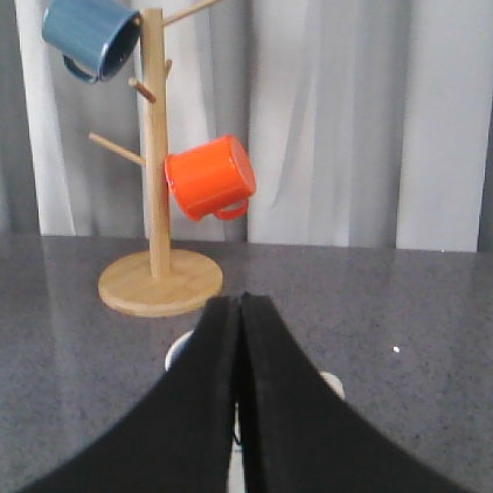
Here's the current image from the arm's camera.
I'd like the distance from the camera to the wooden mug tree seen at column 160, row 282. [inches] 24.0
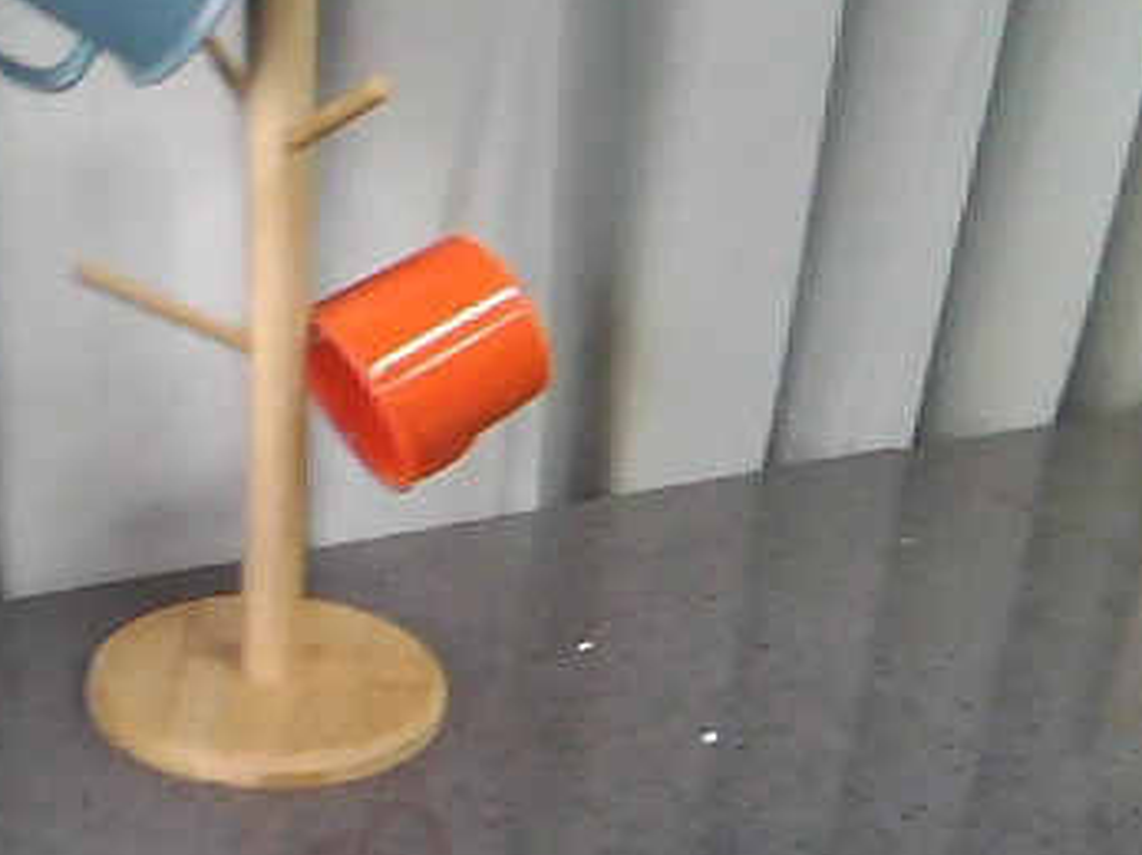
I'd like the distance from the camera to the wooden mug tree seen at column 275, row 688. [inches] 22.6
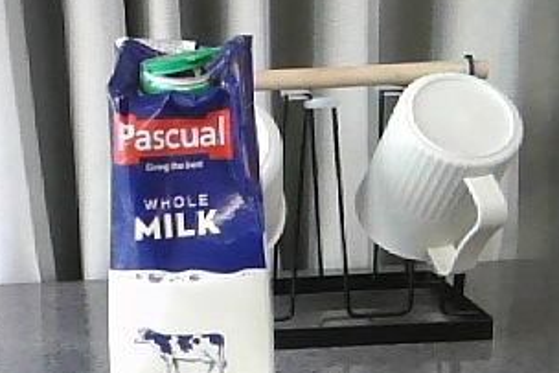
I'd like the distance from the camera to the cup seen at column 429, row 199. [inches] 21.4
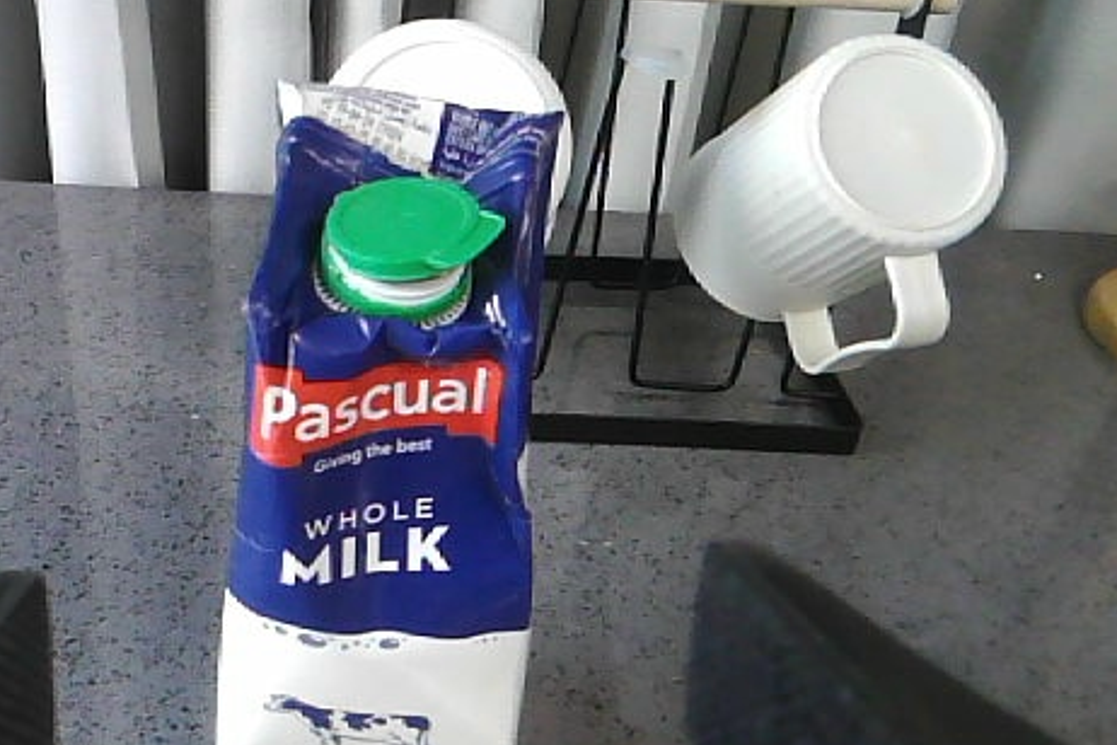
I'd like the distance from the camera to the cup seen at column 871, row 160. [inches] 15.2
